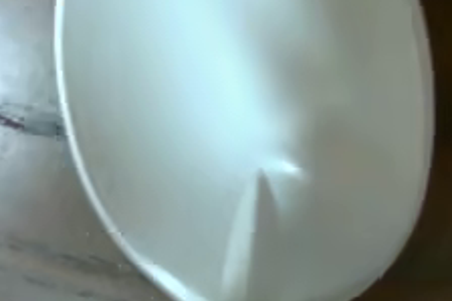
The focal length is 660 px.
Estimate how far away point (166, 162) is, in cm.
7.7
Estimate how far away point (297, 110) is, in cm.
7.2
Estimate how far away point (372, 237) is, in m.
0.079
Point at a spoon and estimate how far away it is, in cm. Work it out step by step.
Position in the image: (241, 63)
Endpoints: (69, 143), (432, 143)
Apparent size = 432 - 69 = 363 px
Physical size ~ 4.2 cm
Depth = focal length * physical size / apparent size = 660 * 4.2 / 363 = 7.6 cm
